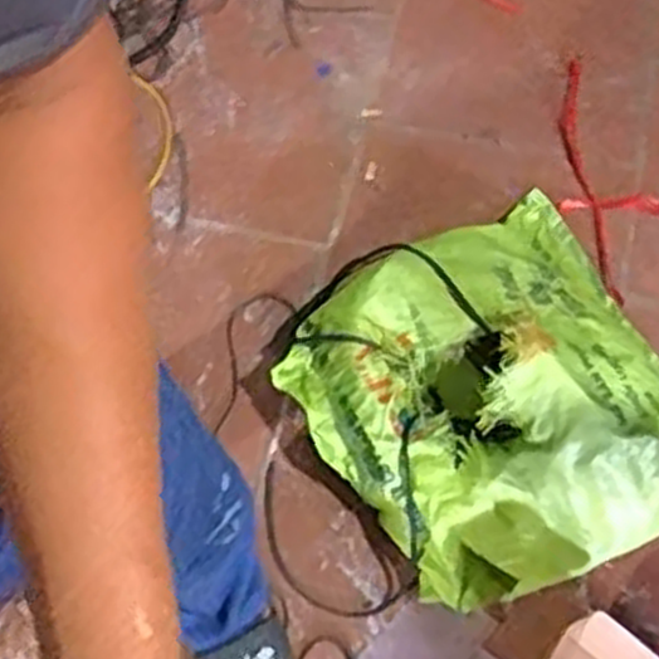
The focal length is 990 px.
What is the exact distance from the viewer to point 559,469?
112.8cm

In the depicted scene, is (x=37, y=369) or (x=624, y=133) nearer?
(x=37, y=369)

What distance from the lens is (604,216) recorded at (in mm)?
1337

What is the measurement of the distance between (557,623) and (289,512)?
342 mm

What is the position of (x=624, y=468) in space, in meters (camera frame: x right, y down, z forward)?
(0.334, 0.155, 1.125)

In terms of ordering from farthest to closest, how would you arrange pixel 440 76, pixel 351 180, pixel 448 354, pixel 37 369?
pixel 440 76
pixel 351 180
pixel 448 354
pixel 37 369

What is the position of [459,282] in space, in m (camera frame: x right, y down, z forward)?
(0.162, -0.059, 1.221)

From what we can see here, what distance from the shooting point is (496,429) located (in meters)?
1.185

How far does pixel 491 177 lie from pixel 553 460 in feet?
1.509

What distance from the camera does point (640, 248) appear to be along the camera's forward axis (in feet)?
4.371

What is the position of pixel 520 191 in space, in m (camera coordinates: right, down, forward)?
(0.272, -0.196, 1.386)

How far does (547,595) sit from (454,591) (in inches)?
4.71

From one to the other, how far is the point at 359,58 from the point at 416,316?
0.445 meters

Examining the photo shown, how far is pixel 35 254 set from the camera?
35.8 centimetres

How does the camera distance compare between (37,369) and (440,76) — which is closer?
(37,369)

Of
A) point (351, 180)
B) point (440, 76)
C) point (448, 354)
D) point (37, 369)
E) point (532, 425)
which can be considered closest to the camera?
point (37, 369)

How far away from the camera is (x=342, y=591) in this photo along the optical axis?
1212 millimetres

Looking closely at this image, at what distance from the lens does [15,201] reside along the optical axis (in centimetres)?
35.5

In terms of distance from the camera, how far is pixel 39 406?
14.14 inches

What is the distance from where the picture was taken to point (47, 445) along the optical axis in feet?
1.177

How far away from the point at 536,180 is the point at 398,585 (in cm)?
58.5

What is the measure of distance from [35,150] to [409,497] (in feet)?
2.820
